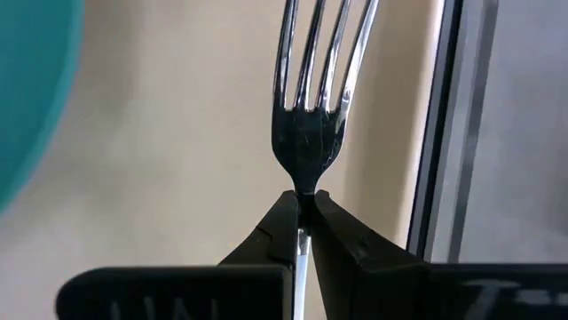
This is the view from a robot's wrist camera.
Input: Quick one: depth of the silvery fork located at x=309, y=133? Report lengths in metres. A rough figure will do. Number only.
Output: 0.10
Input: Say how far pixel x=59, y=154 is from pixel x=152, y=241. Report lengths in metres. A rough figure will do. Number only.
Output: 0.06
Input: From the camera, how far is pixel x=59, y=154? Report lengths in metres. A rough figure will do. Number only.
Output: 0.12
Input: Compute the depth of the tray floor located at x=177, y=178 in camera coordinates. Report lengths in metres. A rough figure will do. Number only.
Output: 0.14
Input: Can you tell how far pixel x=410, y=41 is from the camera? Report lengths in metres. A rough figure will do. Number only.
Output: 0.15
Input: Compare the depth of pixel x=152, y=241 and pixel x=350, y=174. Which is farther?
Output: pixel x=350, y=174
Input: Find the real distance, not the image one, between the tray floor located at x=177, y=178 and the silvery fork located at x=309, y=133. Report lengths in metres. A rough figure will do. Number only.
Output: 0.07
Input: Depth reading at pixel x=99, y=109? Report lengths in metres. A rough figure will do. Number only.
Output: 0.13
